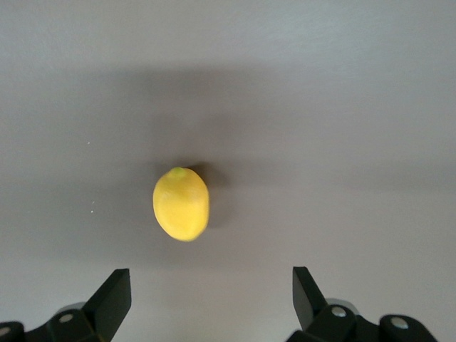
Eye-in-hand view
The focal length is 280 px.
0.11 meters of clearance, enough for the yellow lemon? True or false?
true
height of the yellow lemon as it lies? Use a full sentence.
The yellow lemon rises 0.050 meters from the table.
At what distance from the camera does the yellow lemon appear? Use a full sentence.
The image puts the yellow lemon at a depth of 0.303 meters.
